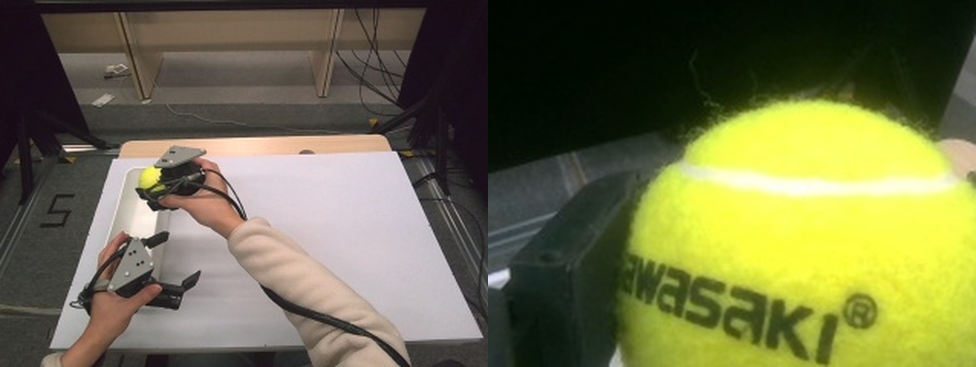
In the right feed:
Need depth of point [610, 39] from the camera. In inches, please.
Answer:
43.2 inches
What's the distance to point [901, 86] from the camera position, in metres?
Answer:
1.357 metres
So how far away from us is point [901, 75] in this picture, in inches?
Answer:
52.4 inches
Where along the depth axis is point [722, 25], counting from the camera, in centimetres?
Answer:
118.5 centimetres
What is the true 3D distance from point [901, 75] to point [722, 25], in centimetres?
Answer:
52.0 centimetres
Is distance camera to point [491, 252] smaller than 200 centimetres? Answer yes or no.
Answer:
yes
